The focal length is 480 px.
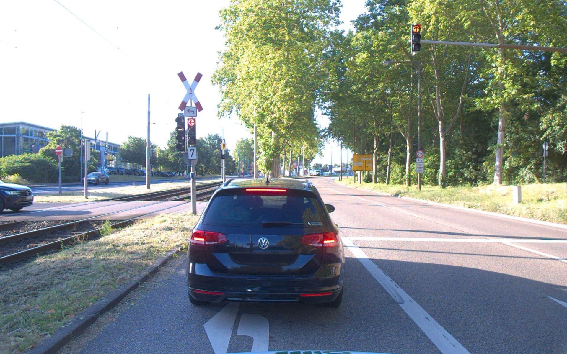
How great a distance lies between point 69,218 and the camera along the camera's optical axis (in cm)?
1592

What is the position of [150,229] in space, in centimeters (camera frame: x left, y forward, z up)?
(342, 1184, -131)

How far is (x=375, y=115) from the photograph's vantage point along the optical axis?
234 feet

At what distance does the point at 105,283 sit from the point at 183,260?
7.67 feet

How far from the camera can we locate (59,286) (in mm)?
6016

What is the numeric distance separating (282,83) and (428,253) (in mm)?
26080

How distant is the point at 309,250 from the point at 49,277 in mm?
3749

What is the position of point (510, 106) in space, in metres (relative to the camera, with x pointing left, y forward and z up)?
(-14.82, 31.75, 4.28)

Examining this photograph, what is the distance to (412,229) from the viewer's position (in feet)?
44.8

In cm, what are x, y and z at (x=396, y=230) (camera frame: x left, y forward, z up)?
(-305, 1342, -152)

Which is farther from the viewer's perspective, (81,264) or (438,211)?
(438,211)

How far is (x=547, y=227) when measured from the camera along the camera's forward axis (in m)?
15.0

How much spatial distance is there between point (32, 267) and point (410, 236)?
8685 mm

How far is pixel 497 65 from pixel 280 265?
98.7 ft

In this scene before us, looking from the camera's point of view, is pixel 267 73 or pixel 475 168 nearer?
pixel 267 73

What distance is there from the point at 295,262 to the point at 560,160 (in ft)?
120

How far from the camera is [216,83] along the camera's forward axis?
62.7 metres

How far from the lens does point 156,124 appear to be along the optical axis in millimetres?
42750

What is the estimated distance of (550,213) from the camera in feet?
56.5

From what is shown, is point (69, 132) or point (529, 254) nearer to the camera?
point (529, 254)

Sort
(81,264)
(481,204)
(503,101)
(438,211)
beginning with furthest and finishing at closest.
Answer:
(503,101)
(481,204)
(438,211)
(81,264)

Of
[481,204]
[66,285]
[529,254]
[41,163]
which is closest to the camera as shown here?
[66,285]

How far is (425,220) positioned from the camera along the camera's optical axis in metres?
16.7
